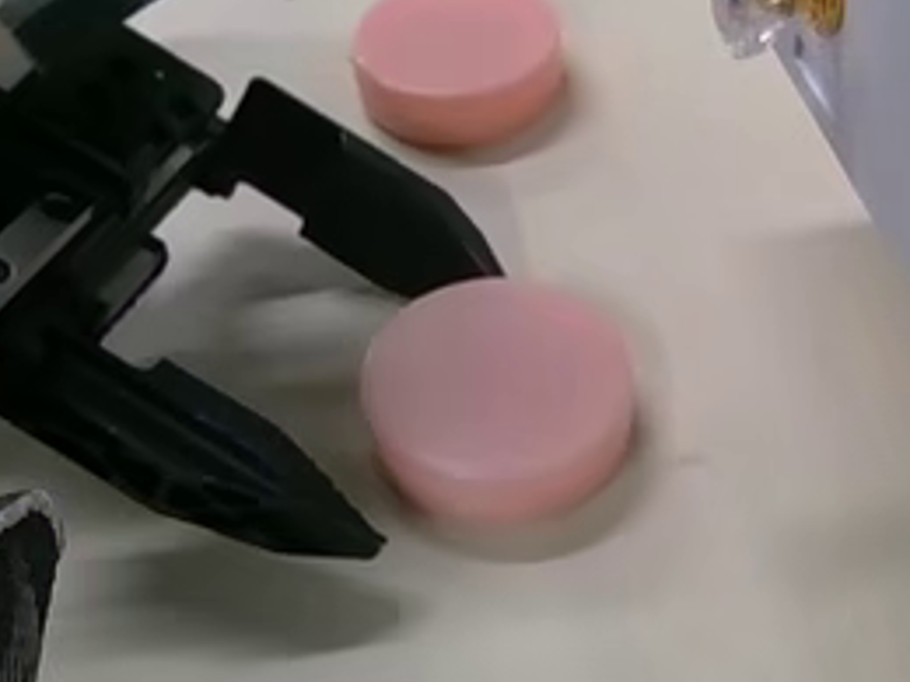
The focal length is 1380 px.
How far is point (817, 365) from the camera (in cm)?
28.4
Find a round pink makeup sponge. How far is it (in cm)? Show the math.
Pixel: (495, 382)
Endpoints: (362, 402), (635, 402)
Size in pixels = 635 − 362 = 273 px
Physical size ≈ 5.4 cm
Distance = focal length × physical size ÷ size in pixels = 1380 × 5.4 ÷ 273 = 27.3 cm
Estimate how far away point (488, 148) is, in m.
0.339
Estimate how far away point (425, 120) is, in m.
0.336
